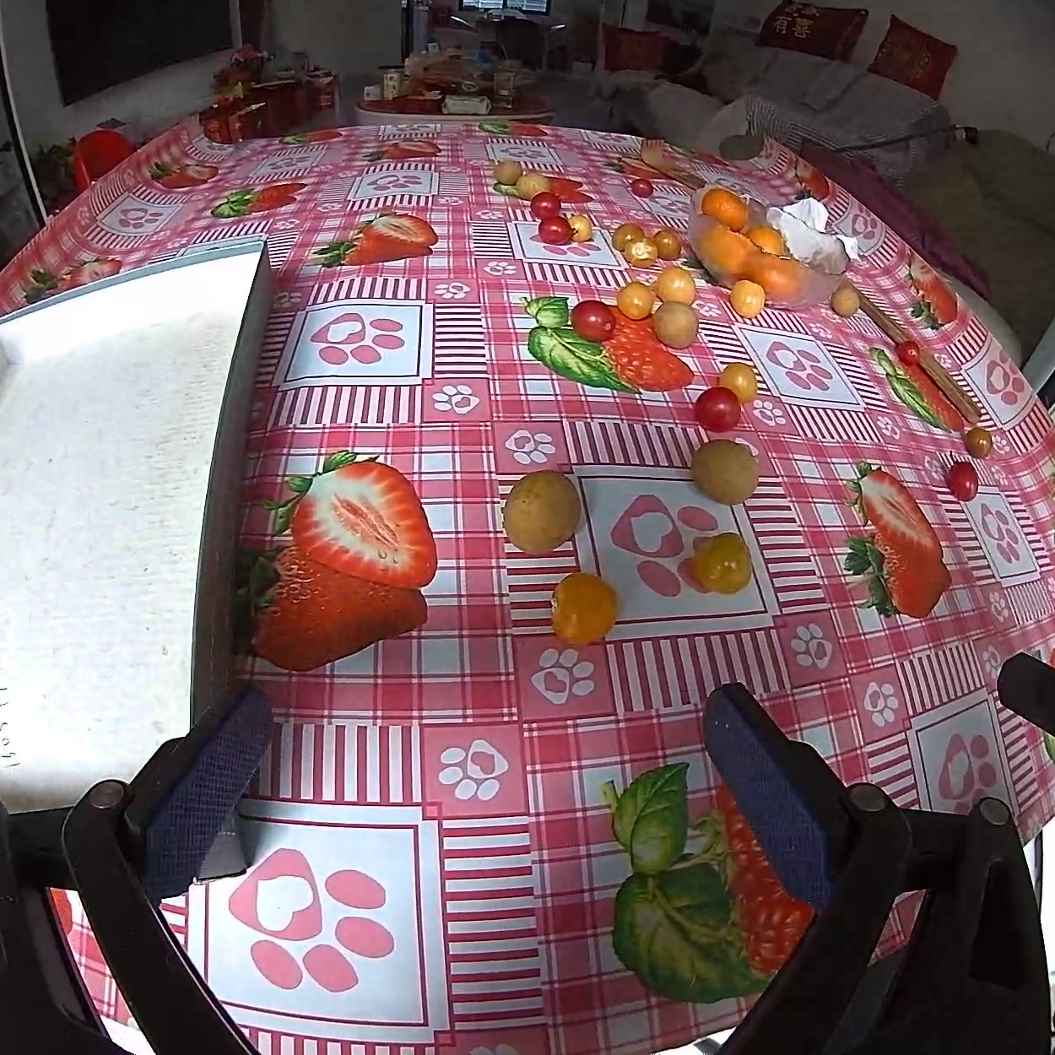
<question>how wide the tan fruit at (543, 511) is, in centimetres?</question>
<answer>2.5 centimetres.</answer>
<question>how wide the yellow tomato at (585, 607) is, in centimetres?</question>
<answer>2.0 centimetres.</answer>
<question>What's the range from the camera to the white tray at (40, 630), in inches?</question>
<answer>5.6 inches.</answer>
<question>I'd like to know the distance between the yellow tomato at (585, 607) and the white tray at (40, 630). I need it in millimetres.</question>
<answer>199 millimetres.</answer>
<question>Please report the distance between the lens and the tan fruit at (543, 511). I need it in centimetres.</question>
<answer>16.7 centimetres.</answer>
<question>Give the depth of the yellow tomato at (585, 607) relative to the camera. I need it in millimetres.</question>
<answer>152 millimetres.</answer>
